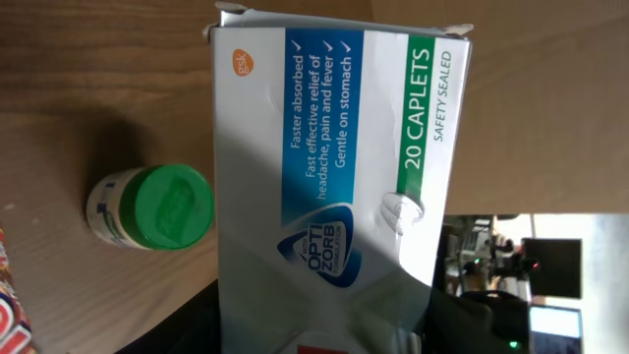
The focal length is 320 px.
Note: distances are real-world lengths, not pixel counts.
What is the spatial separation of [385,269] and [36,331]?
0.287m

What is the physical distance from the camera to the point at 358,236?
0.071m

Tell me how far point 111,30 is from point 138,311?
256 mm

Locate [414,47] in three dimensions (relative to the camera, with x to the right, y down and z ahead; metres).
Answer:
(0.020, -0.026, 0.064)

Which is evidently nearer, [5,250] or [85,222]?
[5,250]

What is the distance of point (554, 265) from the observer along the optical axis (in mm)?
2222

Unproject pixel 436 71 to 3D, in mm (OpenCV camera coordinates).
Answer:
(24, -22, 65)

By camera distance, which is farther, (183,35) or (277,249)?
(183,35)

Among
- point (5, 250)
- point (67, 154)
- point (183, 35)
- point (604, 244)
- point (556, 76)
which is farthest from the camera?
point (604, 244)

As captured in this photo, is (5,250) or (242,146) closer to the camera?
(242,146)

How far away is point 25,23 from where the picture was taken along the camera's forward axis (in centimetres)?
23.6

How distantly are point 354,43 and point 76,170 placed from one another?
282 mm

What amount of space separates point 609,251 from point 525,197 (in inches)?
105.21

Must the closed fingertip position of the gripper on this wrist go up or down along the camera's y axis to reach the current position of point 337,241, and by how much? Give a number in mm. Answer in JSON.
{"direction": "up", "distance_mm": 19}

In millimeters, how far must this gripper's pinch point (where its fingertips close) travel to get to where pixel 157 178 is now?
178

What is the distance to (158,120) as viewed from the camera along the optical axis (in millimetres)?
318

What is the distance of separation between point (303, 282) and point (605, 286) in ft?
11.908

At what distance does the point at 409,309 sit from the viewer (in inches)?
2.91

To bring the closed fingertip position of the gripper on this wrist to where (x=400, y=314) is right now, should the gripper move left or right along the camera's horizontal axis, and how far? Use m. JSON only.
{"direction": "right", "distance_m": 0.020}

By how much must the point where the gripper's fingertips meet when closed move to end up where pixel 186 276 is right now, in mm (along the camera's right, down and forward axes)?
(-136, 71, 238)

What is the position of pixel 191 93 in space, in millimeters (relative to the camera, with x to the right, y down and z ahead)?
(-139, -92, 352)

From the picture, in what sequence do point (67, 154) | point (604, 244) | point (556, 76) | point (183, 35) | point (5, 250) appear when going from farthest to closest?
point (604, 244) → point (556, 76) → point (183, 35) → point (67, 154) → point (5, 250)

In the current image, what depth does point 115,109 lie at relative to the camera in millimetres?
285

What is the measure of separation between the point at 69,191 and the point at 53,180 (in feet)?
0.043

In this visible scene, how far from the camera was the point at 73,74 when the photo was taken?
0.259 meters

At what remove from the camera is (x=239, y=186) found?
0.069 m

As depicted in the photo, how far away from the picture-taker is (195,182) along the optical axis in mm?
254
